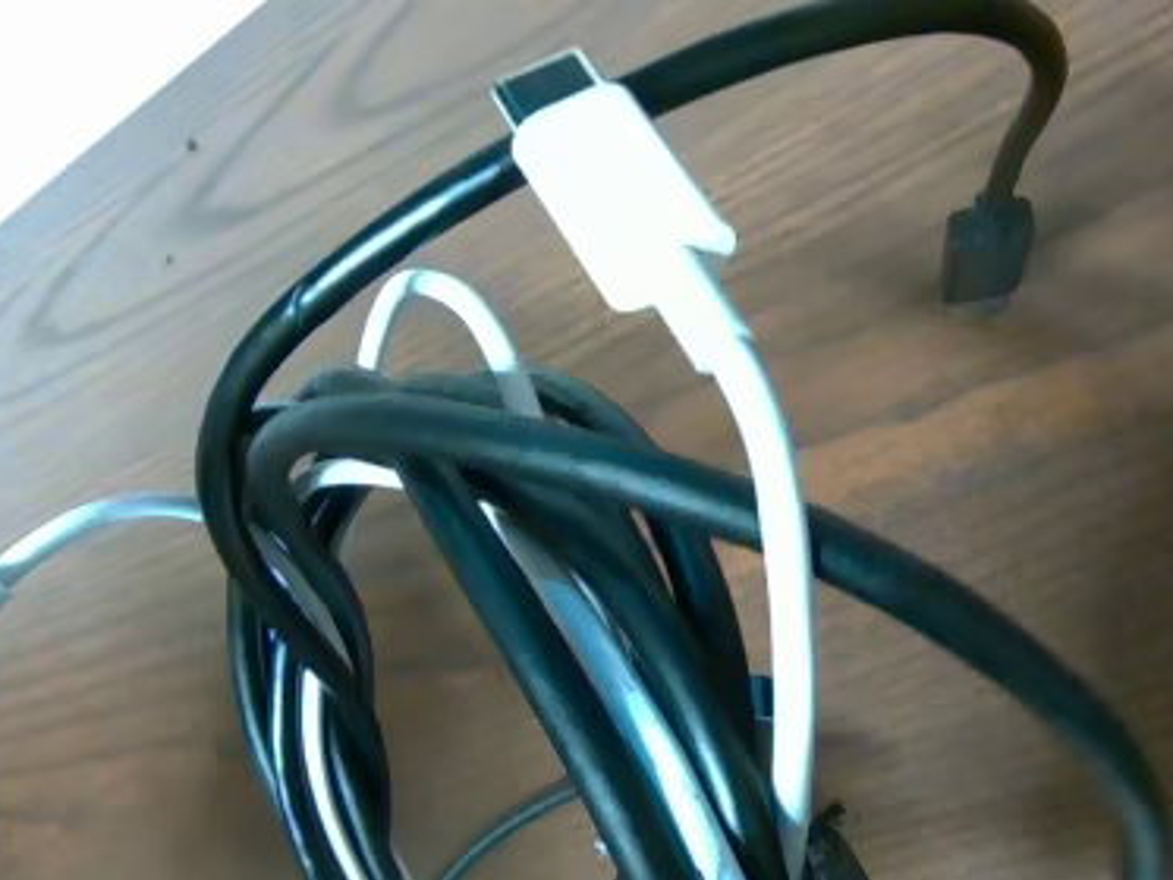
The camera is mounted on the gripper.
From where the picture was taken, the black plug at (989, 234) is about 22 cm away.
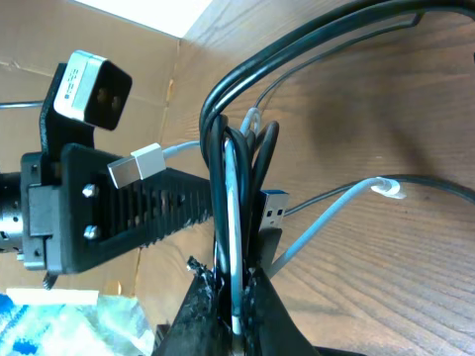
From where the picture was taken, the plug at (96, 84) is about 19 cm away.
